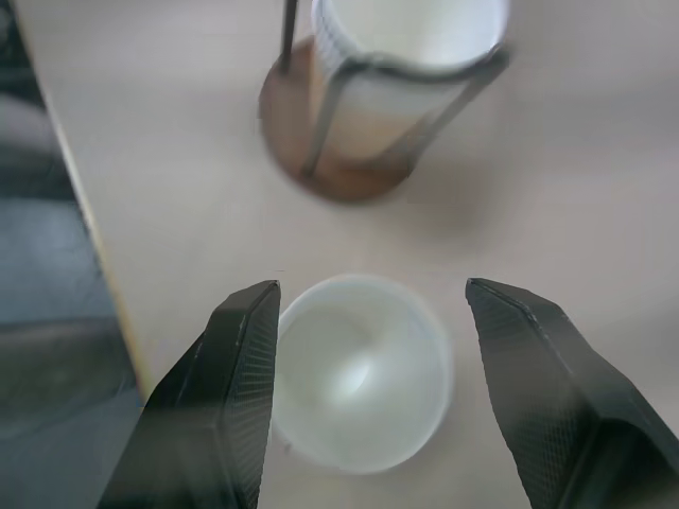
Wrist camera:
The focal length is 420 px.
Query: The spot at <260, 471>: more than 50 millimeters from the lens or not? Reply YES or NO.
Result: YES
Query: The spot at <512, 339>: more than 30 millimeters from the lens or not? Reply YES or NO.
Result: YES
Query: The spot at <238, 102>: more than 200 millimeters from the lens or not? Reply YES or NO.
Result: YES
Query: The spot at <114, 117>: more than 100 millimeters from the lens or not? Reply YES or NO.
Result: YES
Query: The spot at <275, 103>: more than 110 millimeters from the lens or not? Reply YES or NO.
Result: YES
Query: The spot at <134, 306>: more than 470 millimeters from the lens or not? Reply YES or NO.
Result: NO
